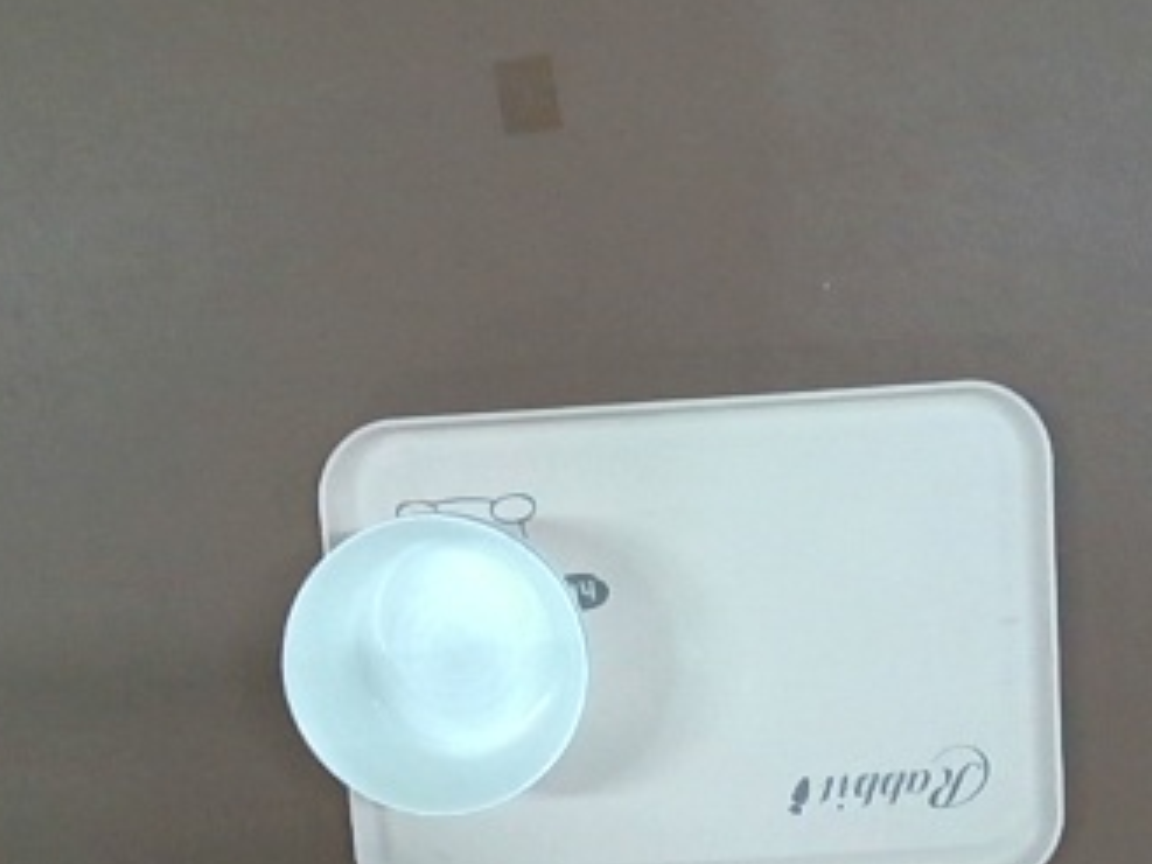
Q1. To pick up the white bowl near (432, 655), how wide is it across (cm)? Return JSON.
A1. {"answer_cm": 11.9}

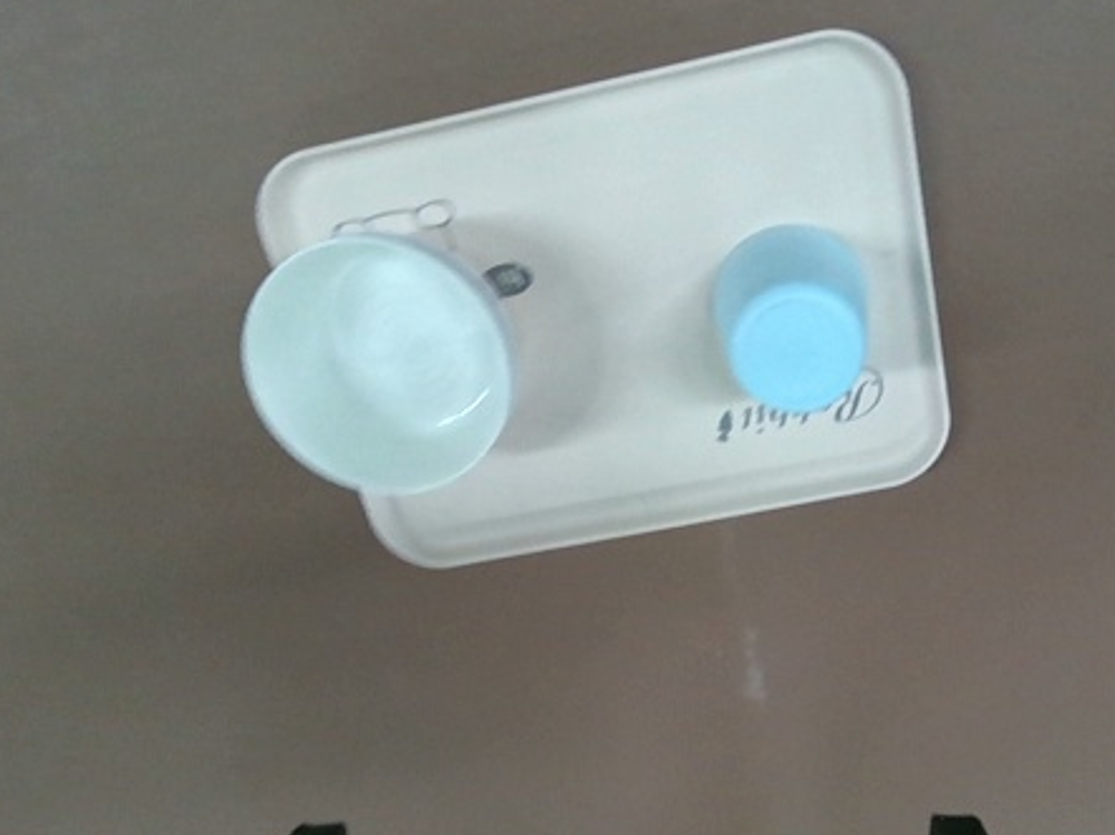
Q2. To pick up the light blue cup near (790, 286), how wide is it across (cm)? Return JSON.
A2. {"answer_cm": 6.7}

